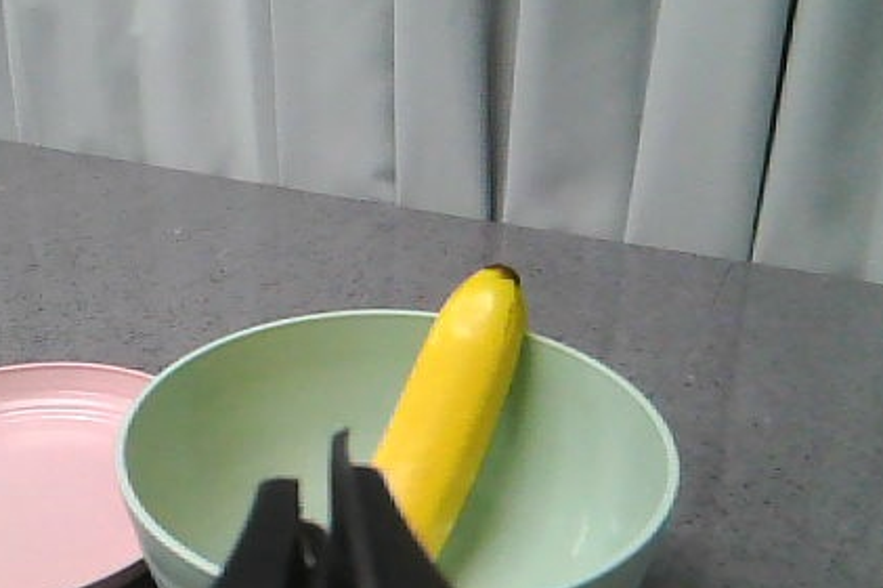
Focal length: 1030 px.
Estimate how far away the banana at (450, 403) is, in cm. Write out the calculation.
Real size ~ 3.9 cm
Edge pixels: (405, 383), (495, 423)
Size in pixels = sqrt((495 - 405)**2 + (423 - 383)**2) = 98 px
Depth = focal length * real size / size in pixels = 1030 * 3.9 / 98 = 41.0 cm
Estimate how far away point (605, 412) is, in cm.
40.9
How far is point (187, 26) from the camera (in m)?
0.94
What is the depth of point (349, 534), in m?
0.10
